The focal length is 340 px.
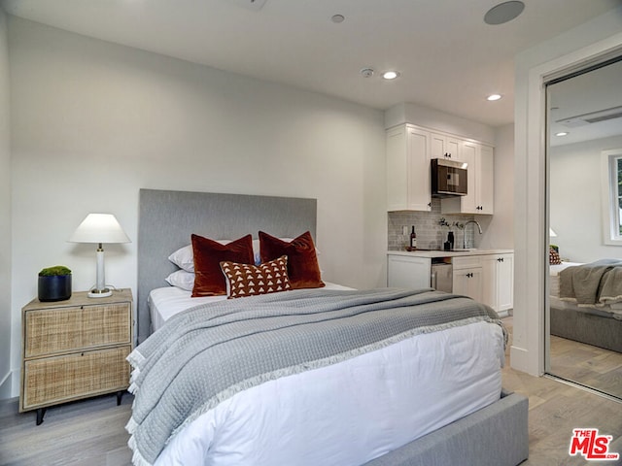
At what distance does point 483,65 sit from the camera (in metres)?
3.02

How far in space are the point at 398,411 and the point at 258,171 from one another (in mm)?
2522

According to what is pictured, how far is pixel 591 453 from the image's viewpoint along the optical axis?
5.94 feet

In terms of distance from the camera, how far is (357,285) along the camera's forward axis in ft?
13.0

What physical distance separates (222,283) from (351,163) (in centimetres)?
218

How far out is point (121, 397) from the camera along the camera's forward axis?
2.34 m

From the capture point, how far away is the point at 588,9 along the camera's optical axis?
2275mm

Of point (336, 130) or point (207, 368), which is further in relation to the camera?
point (336, 130)

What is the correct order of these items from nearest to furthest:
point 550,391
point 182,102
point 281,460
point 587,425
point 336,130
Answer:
point 281,460 → point 587,425 → point 550,391 → point 182,102 → point 336,130

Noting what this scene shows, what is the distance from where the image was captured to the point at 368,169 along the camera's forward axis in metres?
4.05

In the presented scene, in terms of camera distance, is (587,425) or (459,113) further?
(459,113)

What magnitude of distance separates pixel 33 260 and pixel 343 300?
2265 mm

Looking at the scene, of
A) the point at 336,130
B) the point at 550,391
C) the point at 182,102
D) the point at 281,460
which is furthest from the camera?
the point at 336,130

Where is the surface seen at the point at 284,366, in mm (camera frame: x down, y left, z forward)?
(464, 93, 1173)

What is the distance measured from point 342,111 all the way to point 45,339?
335cm

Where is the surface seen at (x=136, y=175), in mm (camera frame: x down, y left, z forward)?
(-473, 1425, 2760)

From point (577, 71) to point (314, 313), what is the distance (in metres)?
2.76

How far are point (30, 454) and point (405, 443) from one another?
193cm

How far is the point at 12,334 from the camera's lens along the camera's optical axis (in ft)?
7.79

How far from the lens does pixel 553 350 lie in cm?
288

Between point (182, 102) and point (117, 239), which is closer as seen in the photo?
point (117, 239)

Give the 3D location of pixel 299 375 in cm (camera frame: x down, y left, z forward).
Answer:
(49, 4, 117)

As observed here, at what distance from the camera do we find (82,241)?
7.44 feet
